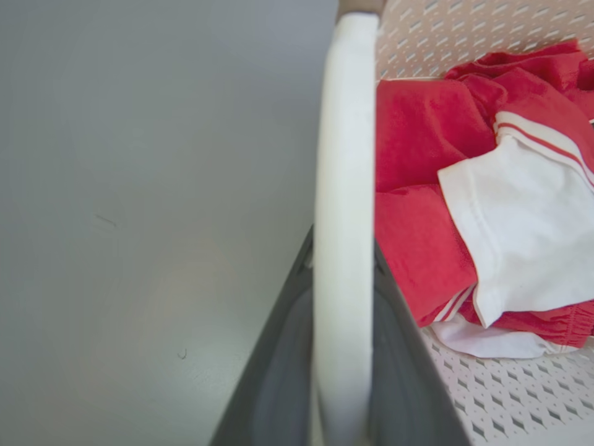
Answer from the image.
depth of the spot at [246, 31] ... 275 millimetres.
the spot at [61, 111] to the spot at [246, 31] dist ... 170 millimetres.
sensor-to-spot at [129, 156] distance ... 268 millimetres.
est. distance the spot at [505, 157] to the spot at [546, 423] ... 146 millimetres.
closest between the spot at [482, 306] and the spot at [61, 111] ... The spot at [482, 306].
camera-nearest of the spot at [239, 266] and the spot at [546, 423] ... The spot at [546, 423].
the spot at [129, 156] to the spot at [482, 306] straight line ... 289 millimetres.
